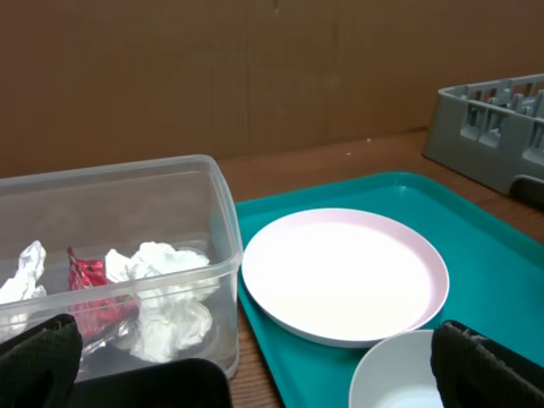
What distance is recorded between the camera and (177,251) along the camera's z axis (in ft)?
1.25

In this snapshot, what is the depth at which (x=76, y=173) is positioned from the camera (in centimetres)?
33.9

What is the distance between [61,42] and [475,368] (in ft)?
1.86

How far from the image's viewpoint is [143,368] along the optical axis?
0.738 ft

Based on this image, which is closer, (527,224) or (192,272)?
(192,272)

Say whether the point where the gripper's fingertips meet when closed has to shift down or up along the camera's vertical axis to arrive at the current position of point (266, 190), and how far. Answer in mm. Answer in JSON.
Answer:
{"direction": "up", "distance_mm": 52}

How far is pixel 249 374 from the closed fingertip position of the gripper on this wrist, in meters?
0.20

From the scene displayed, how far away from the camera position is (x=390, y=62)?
2.071 ft

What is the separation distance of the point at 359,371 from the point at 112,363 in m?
0.17

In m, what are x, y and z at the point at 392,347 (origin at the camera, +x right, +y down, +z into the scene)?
(0.076, 0.091, 0.235)

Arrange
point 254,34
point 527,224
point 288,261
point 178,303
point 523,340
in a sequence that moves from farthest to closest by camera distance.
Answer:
1. point 254,34
2. point 527,224
3. point 288,261
4. point 523,340
5. point 178,303

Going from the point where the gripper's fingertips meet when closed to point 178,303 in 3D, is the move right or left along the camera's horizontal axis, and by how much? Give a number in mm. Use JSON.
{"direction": "left", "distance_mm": 58}

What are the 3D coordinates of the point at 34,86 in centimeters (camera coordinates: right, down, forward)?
(-32.7, -16.1, 49.1)

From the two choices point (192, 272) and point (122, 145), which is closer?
point (192, 272)

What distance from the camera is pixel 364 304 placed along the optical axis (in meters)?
0.32

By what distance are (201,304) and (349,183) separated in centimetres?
31.3

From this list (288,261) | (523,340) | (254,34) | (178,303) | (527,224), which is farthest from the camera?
(254,34)

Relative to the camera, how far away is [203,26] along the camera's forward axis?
1.693ft

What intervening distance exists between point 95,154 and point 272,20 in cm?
33.5

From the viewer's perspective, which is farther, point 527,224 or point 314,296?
point 527,224

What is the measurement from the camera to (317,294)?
0.34 meters

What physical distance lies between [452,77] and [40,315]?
730 millimetres

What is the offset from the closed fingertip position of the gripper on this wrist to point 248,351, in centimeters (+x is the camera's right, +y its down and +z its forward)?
(-1.4, 8.3, 19.4)

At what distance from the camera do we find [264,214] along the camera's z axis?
456 millimetres

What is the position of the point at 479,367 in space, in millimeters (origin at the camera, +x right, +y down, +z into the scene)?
(43, 34, 78)

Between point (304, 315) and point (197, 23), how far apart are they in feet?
1.38

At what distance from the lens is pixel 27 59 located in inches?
18.62
